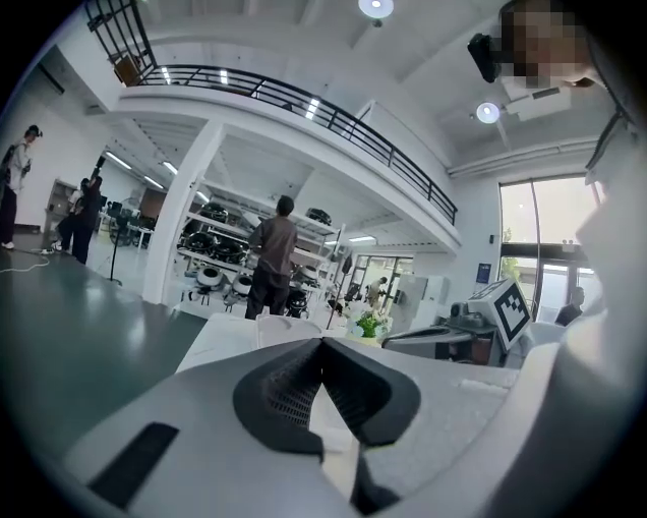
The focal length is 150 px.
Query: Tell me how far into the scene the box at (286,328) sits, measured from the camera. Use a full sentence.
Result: The distance between the lens and the box at (286,328) is 0.411 meters.
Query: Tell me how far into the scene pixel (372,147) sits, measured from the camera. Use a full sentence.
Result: The distance between the lens and pixel (372,147) is 2.297 meters.
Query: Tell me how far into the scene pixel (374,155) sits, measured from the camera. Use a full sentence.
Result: The distance between the lens and pixel (374,155) is 2.398 meters.
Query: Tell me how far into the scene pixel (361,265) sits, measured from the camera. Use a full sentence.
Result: The distance between the lens and pixel (361,265) is 6.282 meters.
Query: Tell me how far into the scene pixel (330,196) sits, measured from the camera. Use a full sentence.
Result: The distance between the lens and pixel (330,196) is 3.050 meters.
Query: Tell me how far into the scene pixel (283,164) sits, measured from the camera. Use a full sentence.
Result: The distance between the lens and pixel (283,164) is 2.480 meters.
